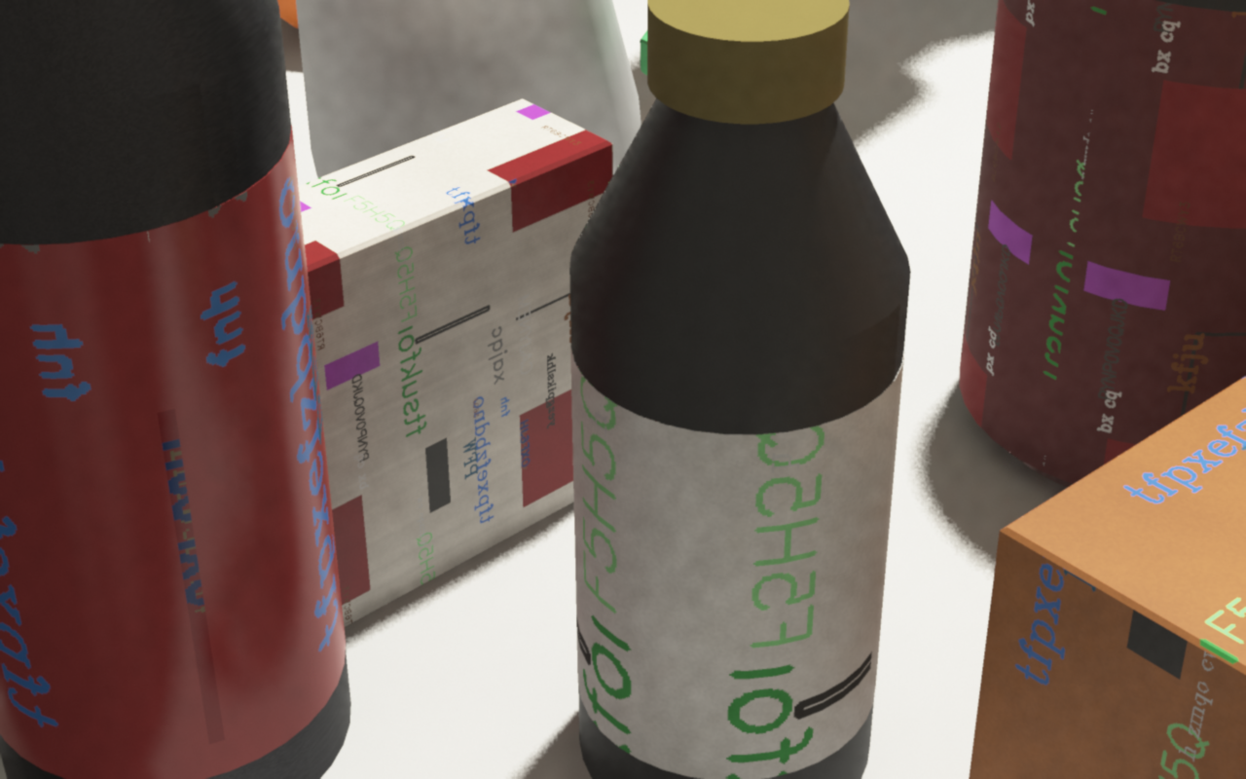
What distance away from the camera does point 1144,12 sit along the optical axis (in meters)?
0.379

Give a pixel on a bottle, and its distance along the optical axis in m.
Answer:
[735,411], 0.310 m

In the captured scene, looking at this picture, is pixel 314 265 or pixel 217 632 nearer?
pixel 217 632

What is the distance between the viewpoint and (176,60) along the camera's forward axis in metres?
0.288

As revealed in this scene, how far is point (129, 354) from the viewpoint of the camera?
1.000 ft

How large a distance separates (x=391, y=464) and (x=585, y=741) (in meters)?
0.068

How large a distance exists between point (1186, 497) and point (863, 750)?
0.265 ft

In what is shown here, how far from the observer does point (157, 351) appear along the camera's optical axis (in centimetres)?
30.6

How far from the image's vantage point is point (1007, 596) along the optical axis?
0.323 m

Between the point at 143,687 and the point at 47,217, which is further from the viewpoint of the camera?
the point at 143,687

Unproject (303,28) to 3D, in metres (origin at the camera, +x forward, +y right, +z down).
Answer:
(0.456, -0.072, -0.081)

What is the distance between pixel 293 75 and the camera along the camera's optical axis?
0.630 m

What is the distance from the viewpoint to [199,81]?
0.290 m

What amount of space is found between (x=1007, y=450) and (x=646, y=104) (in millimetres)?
204

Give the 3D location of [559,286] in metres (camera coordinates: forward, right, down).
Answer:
(0.412, -0.013, -0.021)

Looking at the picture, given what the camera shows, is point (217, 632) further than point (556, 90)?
No

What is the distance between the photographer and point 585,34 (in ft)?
1.489

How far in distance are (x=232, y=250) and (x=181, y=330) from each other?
0.014 metres
